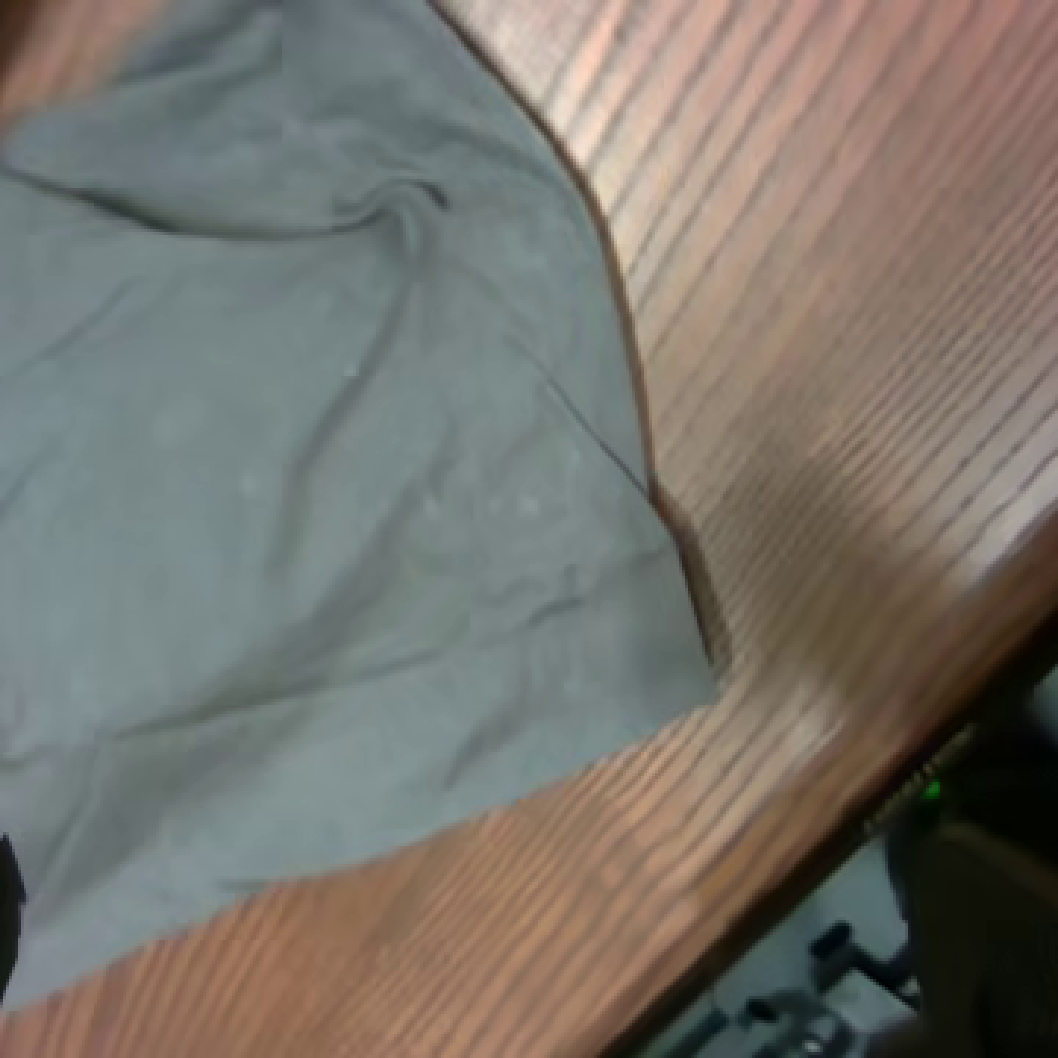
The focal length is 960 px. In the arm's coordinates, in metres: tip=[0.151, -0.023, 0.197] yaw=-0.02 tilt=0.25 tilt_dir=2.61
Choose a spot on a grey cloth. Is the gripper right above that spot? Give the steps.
Grey cloth: pixel (95, 524)
Going straight down, the gripper lands at: (615, 439)
Error right in the picture ~ -0.181 m
Error up in the picture ~ -0.042 m
Picture right, in the arm's axes = (cos(yaw), sin(yaw)) = (cos(-0.02), sin(-0.02)) = (1.000, -0.020)
Picture up, in the arm's axes = (-sin(yaw), cos(yaw)) = (0.020, 1.000)
Move = error right * picture right + error up * picture up = -0.181 * (1.000, -0.020) + (-0.042) * (0.020, 1.000) = (-0.182, -0.038) m
New position = tip + move = (0.151, -0.023) + (-0.182, -0.038) = (-0.031, -0.061) m
Length of the move = sqrt((-0.182)**2 + (-0.038)**2) = 0.186 m
Lined up (within 0.02 m)? 0.186 >= 0.02, so no
